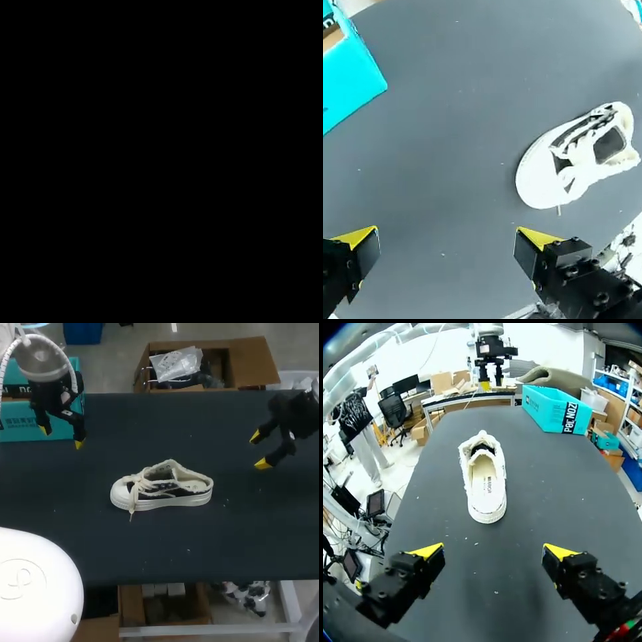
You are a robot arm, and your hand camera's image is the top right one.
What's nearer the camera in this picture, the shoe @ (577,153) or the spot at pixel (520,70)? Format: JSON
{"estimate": "shoe @ (577,153)"}

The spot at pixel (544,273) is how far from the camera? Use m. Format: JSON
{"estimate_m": 0.074}

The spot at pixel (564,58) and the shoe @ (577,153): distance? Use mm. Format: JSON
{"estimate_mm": 202}

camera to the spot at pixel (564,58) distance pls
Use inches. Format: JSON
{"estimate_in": 12.4}

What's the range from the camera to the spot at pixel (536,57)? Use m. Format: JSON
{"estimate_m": 0.304}

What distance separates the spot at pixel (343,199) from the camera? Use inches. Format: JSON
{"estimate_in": 9.8}

